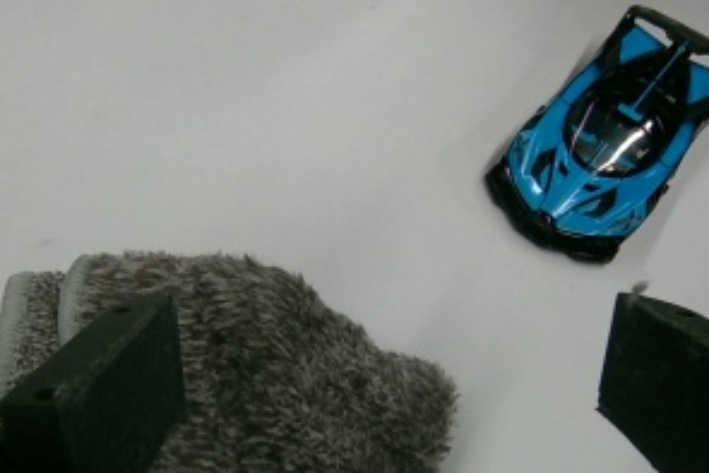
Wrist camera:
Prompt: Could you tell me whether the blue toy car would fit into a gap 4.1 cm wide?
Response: nope

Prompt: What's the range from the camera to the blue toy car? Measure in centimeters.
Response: 22.7

